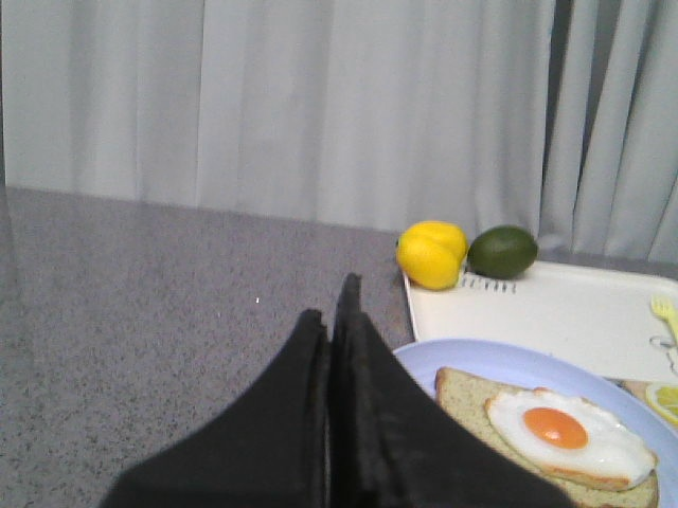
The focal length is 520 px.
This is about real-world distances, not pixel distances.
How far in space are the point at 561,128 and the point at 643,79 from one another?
12.7 cm

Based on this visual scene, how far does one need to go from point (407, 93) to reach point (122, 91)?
404 millimetres

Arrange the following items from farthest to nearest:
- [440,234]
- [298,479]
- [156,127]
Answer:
[156,127]
[440,234]
[298,479]

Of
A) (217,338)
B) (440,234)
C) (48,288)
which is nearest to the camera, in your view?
(217,338)

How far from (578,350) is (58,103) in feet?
2.44

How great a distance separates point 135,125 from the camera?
756 millimetres

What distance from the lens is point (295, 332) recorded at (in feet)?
0.36

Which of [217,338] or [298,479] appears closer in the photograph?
[298,479]

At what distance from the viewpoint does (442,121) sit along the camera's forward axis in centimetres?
75.0

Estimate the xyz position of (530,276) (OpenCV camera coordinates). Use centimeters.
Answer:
(24.9, 6.1, 68.3)

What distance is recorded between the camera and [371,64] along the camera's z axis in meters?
0.73

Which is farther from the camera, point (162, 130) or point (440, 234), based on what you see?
point (162, 130)

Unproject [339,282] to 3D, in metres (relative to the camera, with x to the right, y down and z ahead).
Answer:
(-0.001, 0.061, 0.609)

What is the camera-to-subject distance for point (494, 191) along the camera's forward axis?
79.0cm

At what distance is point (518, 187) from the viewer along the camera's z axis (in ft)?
2.53

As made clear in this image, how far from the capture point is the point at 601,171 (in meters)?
0.76

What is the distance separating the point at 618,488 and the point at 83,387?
0.37m

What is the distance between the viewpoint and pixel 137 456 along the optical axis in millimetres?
335

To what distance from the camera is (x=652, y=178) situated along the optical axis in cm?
76.4

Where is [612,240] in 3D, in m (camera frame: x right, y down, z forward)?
(0.418, 0.016, 0.802)

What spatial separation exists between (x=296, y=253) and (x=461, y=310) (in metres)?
0.22

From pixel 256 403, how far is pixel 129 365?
0.39m

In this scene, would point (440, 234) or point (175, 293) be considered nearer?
point (175, 293)
